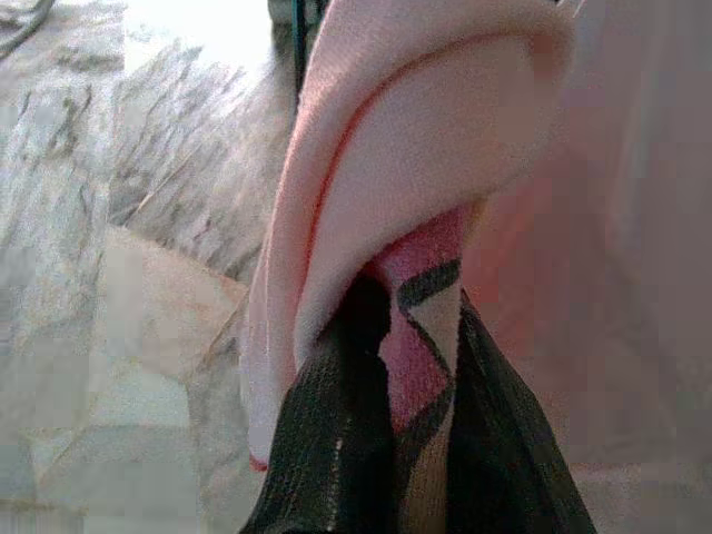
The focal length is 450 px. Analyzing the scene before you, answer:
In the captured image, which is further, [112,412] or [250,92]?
[250,92]

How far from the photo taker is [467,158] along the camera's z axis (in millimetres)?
60

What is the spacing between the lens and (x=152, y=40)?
3.706ft

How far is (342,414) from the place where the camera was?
0.057m

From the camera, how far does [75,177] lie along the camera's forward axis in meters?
0.907

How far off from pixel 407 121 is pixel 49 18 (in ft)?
4.888

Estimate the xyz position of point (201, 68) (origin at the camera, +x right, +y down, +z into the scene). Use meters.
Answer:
(-0.370, -0.477, 1.081)

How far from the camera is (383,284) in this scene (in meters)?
0.068

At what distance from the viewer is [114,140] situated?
0.958 m

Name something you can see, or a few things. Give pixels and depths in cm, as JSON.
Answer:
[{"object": "pink garment", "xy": [424, 144], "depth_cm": 6.0}]

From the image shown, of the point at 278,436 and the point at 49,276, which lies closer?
the point at 278,436

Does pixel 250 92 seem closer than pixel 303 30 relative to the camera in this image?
No

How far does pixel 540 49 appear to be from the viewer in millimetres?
63

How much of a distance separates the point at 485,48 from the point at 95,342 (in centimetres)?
83.4

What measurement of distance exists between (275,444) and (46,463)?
78.6 cm

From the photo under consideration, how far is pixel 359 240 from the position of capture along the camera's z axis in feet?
0.214

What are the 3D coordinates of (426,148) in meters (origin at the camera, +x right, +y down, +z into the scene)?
(0.010, -0.016, 0.060)
